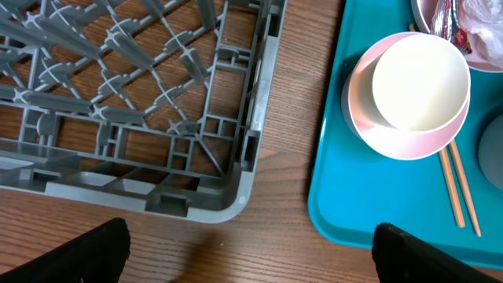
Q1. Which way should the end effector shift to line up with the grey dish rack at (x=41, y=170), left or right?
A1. Going by the photo, left.

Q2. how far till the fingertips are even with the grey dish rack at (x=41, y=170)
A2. 9.3cm more.

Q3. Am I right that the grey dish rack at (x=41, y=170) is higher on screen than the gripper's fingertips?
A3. Yes.

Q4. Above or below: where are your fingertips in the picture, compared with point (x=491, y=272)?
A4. In the picture, the fingertips are above point (x=491, y=272).

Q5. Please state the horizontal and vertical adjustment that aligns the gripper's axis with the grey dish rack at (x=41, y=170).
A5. You'd move 16.0cm to the left and 3.2cm down.

